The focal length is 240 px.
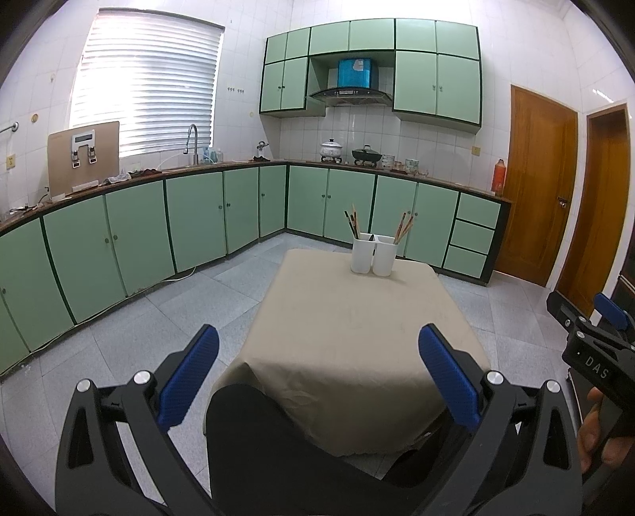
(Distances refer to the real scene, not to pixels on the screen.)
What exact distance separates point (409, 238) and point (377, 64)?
189.6 centimetres

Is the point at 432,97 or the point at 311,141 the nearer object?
the point at 432,97

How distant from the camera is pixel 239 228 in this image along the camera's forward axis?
2.008 meters

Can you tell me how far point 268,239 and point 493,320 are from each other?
218.7 centimetres

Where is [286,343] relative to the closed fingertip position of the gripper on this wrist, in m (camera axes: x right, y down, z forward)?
(-0.070, 0.146, 0.375)

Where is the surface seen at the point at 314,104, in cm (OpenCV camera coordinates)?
(-4.6, -168.3, 225.6)

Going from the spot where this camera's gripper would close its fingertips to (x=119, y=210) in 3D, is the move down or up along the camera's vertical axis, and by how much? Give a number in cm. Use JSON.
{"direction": "up", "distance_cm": 32.5}

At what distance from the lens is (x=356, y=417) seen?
46.8 centimetres

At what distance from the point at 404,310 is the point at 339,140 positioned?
2.443 metres

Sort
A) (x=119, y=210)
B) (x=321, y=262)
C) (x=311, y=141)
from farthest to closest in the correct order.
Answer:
(x=311, y=141) > (x=119, y=210) > (x=321, y=262)

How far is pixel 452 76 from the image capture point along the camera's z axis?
1383 mm

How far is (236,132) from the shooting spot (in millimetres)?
2269

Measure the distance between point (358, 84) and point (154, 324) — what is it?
2.632m

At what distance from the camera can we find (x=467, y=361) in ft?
0.278

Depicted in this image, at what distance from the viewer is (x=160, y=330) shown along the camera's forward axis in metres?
1.100

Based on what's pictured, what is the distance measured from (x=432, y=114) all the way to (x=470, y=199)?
2.563ft

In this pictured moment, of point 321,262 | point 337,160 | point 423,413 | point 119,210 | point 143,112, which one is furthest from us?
point 337,160

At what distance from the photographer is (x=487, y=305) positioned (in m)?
1.548

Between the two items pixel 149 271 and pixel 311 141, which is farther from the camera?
pixel 311 141

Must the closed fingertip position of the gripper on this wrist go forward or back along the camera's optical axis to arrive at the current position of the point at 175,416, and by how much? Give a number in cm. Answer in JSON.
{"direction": "back", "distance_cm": 6.3}

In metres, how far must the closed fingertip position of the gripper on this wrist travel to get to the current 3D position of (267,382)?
0.401

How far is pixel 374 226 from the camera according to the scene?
2164 mm

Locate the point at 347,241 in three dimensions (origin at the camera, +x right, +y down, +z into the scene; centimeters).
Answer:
(27.5, -18.2, 236.2)

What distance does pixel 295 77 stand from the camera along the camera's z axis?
2059mm

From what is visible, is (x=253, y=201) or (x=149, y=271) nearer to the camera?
(x=149, y=271)

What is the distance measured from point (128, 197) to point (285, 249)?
4.796 ft

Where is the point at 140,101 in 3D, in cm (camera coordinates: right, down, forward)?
(-144.1, -128.3, 124.4)
